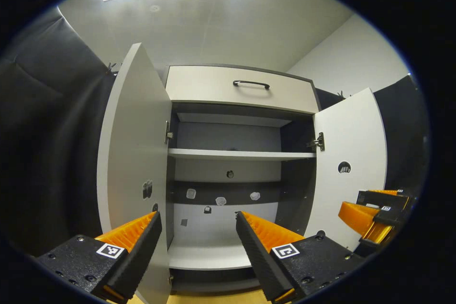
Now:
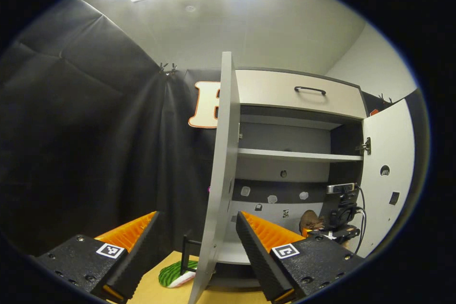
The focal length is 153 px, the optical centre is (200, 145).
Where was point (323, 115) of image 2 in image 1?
[268, 111]
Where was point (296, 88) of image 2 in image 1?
[235, 82]
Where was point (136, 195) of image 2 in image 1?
[81, 200]
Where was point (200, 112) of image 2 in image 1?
hidden
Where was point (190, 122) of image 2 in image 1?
hidden
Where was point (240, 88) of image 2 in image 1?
[172, 84]
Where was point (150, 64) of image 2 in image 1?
[96, 64]
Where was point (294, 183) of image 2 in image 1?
[243, 183]
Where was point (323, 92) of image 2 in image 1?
[267, 85]
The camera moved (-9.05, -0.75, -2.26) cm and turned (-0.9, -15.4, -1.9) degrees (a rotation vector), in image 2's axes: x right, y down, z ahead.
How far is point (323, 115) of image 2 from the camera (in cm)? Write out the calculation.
Same point in image 1: (268, 111)
Lens distortion: too large to triangulate
Estimated depth ≈ 41.0 cm
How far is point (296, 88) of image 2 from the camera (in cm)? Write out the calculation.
Same point in image 1: (235, 82)
Lens distortion: too large to triangulate
Estimated depth ≈ 40.7 cm
